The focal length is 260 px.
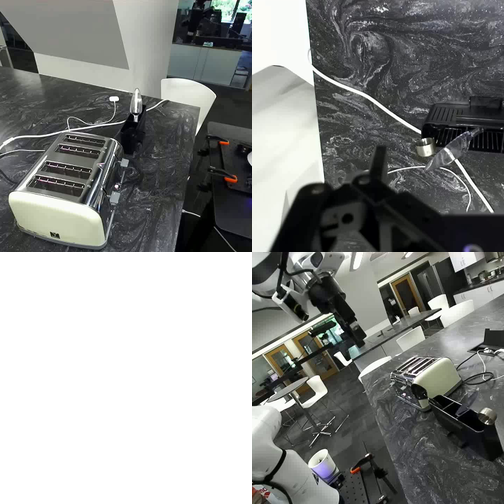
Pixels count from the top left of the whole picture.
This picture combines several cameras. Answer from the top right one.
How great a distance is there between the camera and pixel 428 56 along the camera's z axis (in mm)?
578

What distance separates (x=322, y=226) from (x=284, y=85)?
3.753ft

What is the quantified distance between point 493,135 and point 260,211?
56.1cm

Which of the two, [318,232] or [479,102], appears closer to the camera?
[318,232]

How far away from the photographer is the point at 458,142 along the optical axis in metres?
0.454

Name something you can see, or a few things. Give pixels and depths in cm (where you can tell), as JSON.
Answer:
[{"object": "clear utensil", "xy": [452, 152]}, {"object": "dark grey veined counter", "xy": [426, 52], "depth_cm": 57.5}, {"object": "black utensil holder", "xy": [488, 116], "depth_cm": 51.7}, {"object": "metal cup", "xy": [425, 147], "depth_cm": 48.8}]

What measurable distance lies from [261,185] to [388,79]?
0.427 metres

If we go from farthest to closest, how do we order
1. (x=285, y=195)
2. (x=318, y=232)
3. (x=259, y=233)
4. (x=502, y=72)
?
1. (x=285, y=195)
2. (x=259, y=233)
3. (x=502, y=72)
4. (x=318, y=232)

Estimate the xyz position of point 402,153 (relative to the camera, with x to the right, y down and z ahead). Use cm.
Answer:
(6.8, 7.7, 70.6)

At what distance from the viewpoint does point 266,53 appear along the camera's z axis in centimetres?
74.6

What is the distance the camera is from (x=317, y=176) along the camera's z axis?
755mm

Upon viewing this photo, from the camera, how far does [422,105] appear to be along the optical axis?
628mm

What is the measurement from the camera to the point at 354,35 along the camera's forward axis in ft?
2.020

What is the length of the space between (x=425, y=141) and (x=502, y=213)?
1.253ft

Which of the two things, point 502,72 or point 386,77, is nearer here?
point 502,72

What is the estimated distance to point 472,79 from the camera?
566 millimetres

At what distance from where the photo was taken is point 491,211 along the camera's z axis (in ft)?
2.267

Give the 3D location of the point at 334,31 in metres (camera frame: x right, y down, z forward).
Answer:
(-0.102, -0.226, 0.630)
